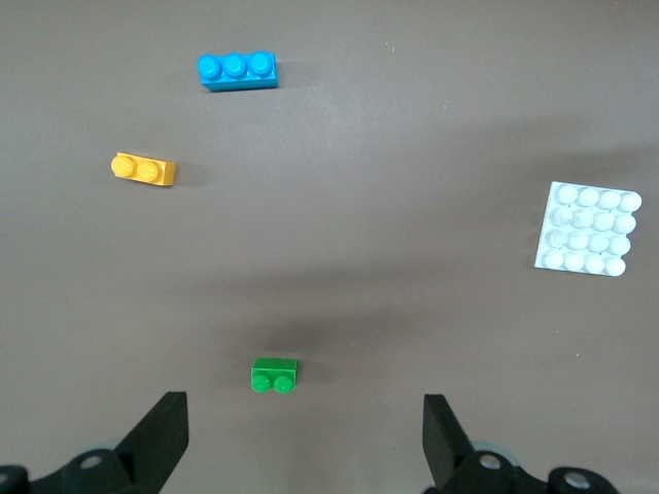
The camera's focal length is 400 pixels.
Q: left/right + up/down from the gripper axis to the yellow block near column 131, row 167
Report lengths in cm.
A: 24.5 centimetres left / 13.9 centimetres up
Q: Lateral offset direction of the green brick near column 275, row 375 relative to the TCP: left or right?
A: left
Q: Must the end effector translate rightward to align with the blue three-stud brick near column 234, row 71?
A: no
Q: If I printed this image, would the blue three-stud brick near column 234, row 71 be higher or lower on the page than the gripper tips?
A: higher
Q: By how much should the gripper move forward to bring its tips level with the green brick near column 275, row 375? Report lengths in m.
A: 0.387 metres
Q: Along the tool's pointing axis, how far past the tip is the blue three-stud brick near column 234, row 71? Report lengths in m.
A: 0.340 metres
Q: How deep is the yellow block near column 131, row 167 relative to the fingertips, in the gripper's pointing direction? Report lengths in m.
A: 0.350 metres
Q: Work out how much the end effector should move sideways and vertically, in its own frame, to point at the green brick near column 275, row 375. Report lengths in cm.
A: 7.1 centimetres left / 14.7 centimetres down
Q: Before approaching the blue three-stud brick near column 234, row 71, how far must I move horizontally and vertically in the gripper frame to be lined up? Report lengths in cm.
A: 11.0 centimetres left / 25.2 centimetres up
